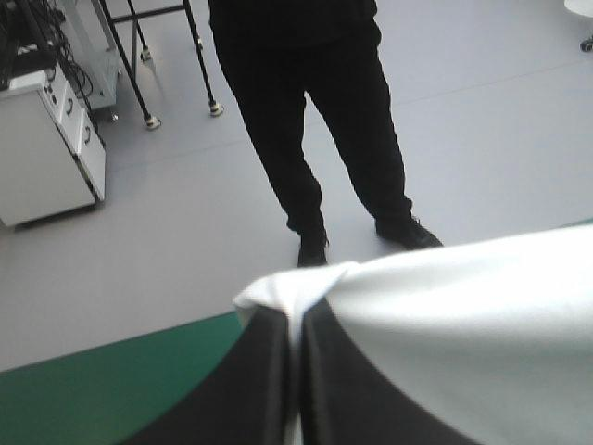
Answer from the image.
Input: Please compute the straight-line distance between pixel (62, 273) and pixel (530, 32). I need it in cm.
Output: I'd say 299.0cm.
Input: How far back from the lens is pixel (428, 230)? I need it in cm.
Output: Depth: 180.7cm.
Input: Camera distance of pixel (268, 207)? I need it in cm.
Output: Roughly 210.7cm.
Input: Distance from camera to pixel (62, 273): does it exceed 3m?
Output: no
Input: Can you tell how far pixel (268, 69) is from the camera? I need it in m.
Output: 1.189m from the camera.
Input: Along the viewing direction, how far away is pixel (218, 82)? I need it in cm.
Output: It's about 315.6cm away.
